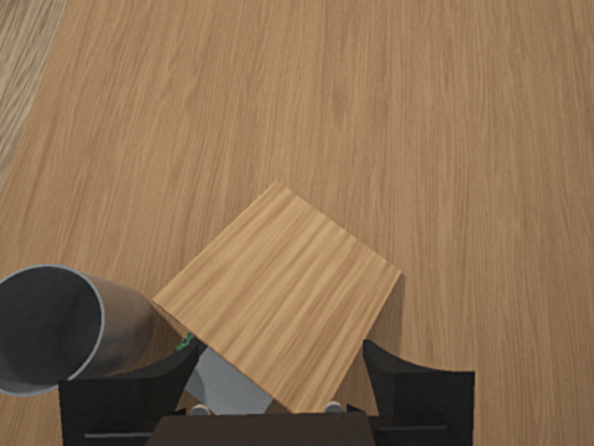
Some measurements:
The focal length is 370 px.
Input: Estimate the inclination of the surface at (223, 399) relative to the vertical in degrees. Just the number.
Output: 90
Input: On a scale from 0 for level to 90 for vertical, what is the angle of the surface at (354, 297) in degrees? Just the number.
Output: 20
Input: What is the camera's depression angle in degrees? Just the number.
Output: 73
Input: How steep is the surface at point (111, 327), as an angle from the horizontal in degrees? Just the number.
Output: 90
